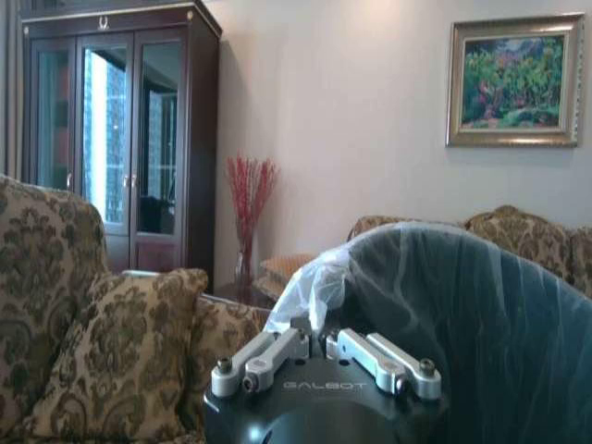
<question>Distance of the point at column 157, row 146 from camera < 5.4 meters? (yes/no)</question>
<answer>Yes</answer>
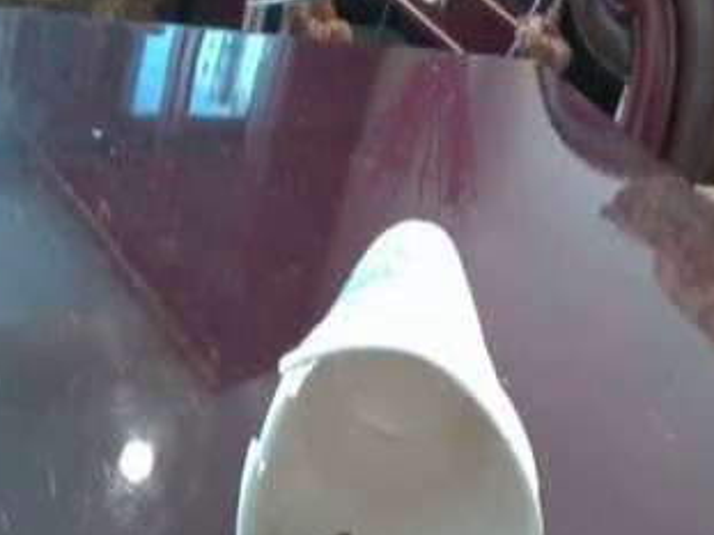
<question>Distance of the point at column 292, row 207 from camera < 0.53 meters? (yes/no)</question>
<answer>Yes</answer>
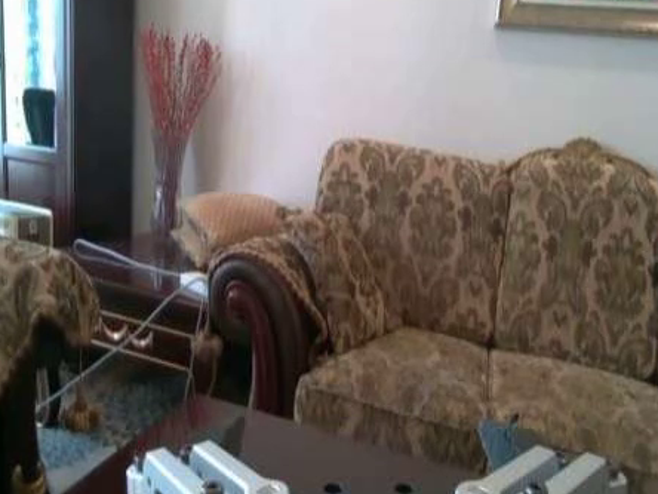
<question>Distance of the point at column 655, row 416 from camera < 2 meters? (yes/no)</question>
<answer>Yes</answer>
